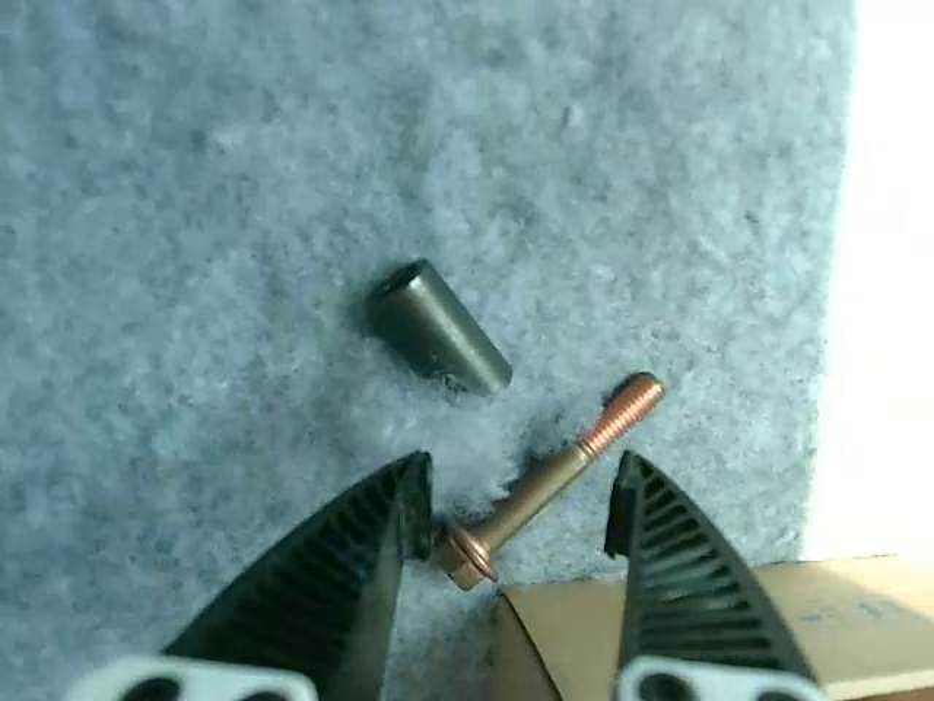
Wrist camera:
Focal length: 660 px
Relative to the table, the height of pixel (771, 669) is ten centimetres.
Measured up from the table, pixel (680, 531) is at seven centimetres.
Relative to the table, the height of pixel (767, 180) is zero centimetres.
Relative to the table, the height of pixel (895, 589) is two centimetres.
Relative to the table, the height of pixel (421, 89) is zero centimetres.
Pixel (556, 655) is three centimetres above the table.
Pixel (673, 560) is eight centimetres above the table.
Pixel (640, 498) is six centimetres above the table.
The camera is fifteen centimetres above the table.
